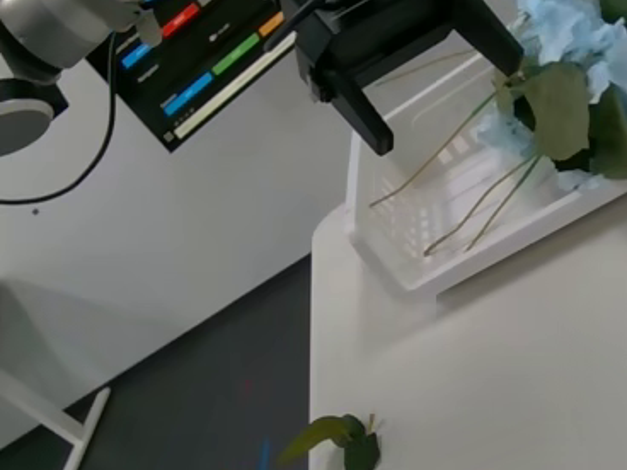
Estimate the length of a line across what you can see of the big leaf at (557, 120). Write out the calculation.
Physical size ~ 8.8 cm
Edge pixels: (552, 63), (561, 158)
Size in the image = sqrt((561 - 552)**2 + (158 - 63)**2) = 95 px
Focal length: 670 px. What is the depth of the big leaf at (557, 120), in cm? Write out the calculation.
Depth = focal length * physical size / size in the image = 670 * 8.8 / 95 = 62.1 cm
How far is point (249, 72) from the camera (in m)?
1.885
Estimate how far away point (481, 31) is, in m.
0.426
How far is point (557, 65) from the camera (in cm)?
61.3
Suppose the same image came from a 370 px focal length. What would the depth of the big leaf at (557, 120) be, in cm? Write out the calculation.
Depth = focal length * physical size / size in the image = 370 * 8.8 / 95 = 34.3 cm
